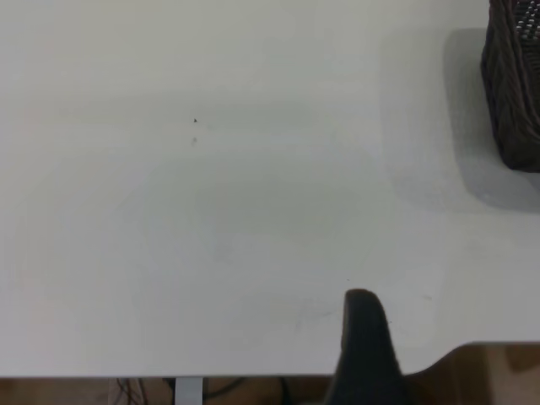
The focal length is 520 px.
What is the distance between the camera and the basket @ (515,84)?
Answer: 40.7 cm
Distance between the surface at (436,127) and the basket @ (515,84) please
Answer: 9.8 cm
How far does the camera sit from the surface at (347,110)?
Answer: 50.2 cm
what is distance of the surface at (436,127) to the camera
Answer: 49.7 cm
